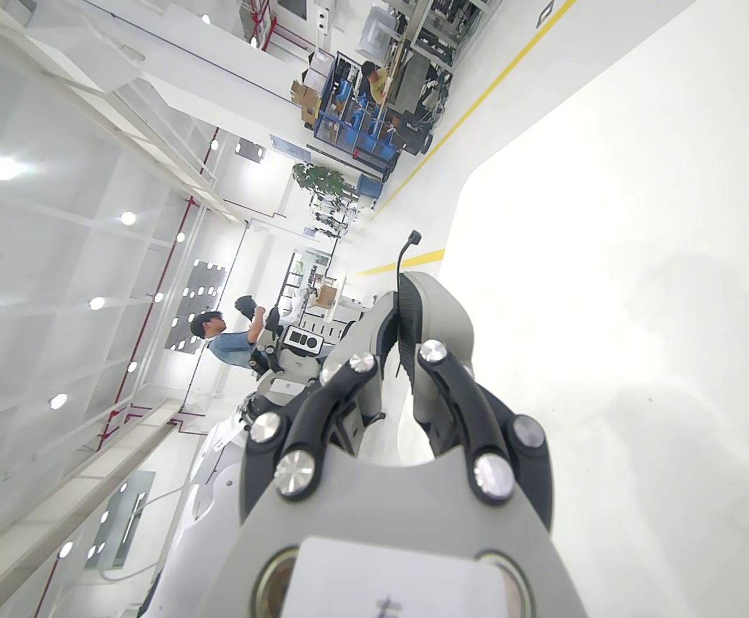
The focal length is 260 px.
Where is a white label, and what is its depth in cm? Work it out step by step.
Pixel: (339, 578)
Edges: (292, 577), (501, 577)
Span in the image = 501 - 292 = 209 px
Physical span ≈ 3.5 cm
Depth = focal length * physical span / span in the image = 260 * 3.5 / 209 = 4.4 cm
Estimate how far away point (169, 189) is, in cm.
537.0
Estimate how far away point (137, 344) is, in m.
5.495
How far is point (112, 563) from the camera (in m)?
4.676
